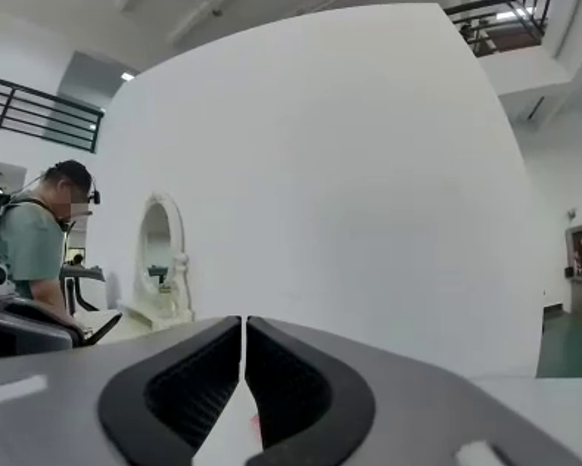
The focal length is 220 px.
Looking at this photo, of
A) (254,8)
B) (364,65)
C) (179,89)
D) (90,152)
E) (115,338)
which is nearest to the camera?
(364,65)

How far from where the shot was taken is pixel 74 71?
254.2 centimetres

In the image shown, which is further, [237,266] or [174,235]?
[174,235]

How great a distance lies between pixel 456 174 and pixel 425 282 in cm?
31.6

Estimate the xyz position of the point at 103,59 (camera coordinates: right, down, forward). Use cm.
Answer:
(-376.7, -364.3, 283.1)

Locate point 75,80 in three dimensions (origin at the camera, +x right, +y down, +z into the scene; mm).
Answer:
(-4311, -3156, 2654)

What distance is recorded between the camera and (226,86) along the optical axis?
1.065 m

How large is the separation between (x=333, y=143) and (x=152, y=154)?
4.542 feet

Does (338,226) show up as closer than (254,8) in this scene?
Yes

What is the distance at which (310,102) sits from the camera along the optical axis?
813 mm

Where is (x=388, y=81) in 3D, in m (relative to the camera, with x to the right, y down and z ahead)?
(0.358, -0.512, 0.670)

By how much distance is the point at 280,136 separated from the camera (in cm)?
86.8

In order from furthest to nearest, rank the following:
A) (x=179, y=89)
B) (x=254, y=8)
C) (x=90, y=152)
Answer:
(x=254, y=8) → (x=90, y=152) → (x=179, y=89)

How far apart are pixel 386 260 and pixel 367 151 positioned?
0.350 metres

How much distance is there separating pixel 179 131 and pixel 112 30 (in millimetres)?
4879

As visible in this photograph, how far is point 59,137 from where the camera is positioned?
2.125 metres

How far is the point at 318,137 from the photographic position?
2.588ft

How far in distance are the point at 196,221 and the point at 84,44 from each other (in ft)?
16.860

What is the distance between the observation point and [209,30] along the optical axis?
3784 millimetres

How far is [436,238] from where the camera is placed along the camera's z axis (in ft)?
1.970

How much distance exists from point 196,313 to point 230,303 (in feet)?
0.824

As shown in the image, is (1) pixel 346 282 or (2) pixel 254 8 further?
(2) pixel 254 8

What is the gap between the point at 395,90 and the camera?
0.660 metres
